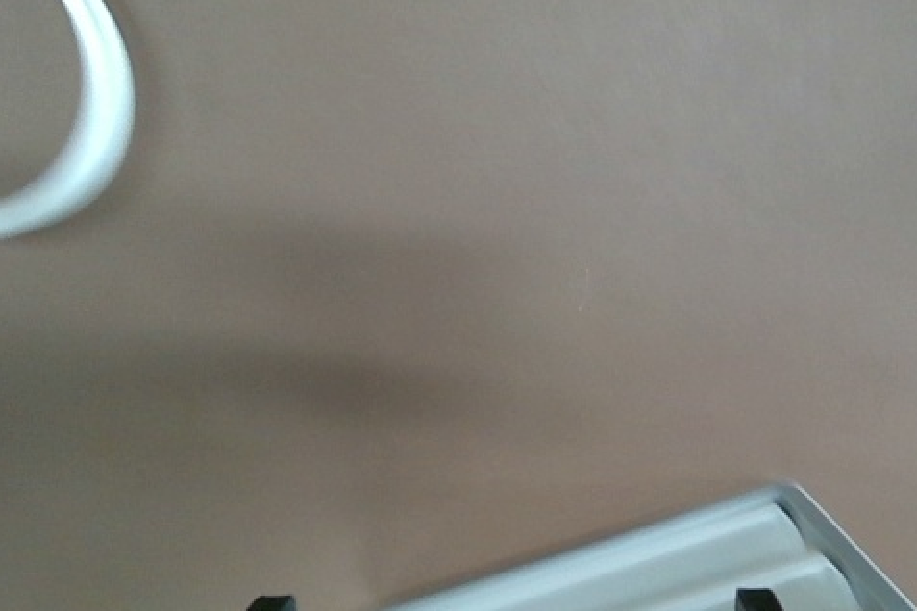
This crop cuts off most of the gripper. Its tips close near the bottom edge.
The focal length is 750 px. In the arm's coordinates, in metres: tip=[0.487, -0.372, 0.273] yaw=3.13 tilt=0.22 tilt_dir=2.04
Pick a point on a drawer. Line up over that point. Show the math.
Drawer: at (562, 594)
Where the gripper would land: (498, 303)
Offset right in the picture ≈ 0.030 m
Offset up in the picture ≈ -0.180 m
Picture right, in the arm's axes = (cos(yaw), sin(yaw)) = (cos(3.13), sin(3.13)) = (-1.000, 0.012)
Picture up, in the arm's axes = (-sin(yaw), cos(yaw)) = (-0.012, -1.000)
Move = offset right · picture right + offset up · picture up = 0.030 · (-1.000, 0.012) + (-0.180) · (-0.012, -1.000) = (-0.028, 0.180) m
Goal = tip + move = (0.487, -0.372) + (-0.028, 0.180) = (0.459, -0.192) m
Length of the move = √((-0.028)² + 0.180²) = 0.182 m
Already lined up (within 0.02 m)? 0.182 ≥ 0.02, so no
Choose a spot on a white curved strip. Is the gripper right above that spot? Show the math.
White curved strip: at (108, 89)
Where the gripper would land: (498, 303)
Offset right in the picture ≈ -0.188 m
Offset up in the picture ≈ 0.122 m
Picture right, in the arm's axes = (cos(yaw), sin(yaw)) = (cos(3.13), sin(3.13)) = (-1.000, 0.012)
Picture up, in the arm's axes = (-sin(yaw), cos(yaw)) = (-0.012, -1.000)
Move = offset right · picture right + offset up · picture up = -0.188 · (-1.000, 0.012) + 0.122 · (-0.012, -1.000) = (0.187, -0.124) m
Goal = tip + move = (0.487, -0.372) + (0.187, -0.124) = (0.674, -0.496) m
Length of the move = √(0.187² + (-0.124)²) = 0.224 m
Lined up (within 0.02 m)? 0.224 ≥ 0.02, so no
